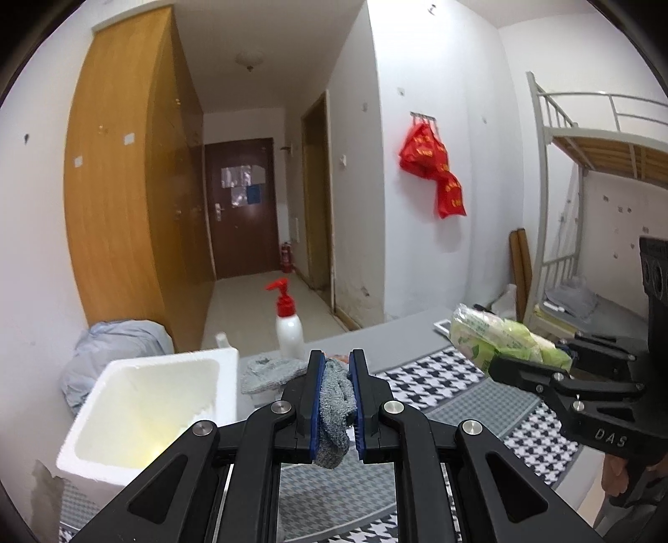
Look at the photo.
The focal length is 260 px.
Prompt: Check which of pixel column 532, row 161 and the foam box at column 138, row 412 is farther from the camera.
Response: Pixel column 532, row 161 lies farther out.

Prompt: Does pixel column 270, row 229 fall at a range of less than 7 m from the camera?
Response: yep

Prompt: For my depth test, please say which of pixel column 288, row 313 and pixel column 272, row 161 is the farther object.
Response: It's pixel column 272, row 161.

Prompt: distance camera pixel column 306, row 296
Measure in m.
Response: Maybe 2.85 m.

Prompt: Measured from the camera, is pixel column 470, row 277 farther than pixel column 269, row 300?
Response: nope

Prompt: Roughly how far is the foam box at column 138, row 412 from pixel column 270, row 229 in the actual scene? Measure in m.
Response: Somewhere around 3.68 m.

